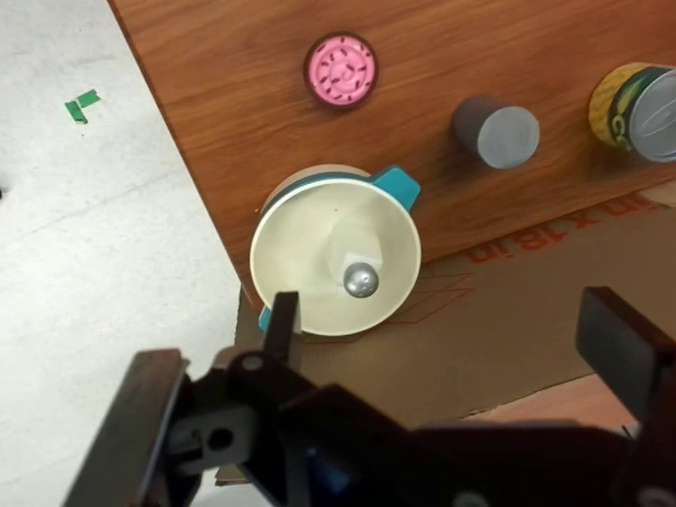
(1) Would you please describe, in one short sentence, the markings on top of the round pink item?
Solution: It has small dark marks scattered over its pink top, like sprinkles.
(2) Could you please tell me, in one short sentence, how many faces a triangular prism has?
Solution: A triangular prism has five faces.
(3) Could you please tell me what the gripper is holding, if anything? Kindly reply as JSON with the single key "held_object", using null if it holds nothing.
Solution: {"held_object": null}
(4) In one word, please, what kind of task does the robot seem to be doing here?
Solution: Manipulation
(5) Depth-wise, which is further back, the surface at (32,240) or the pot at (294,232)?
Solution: surface at (32,240)
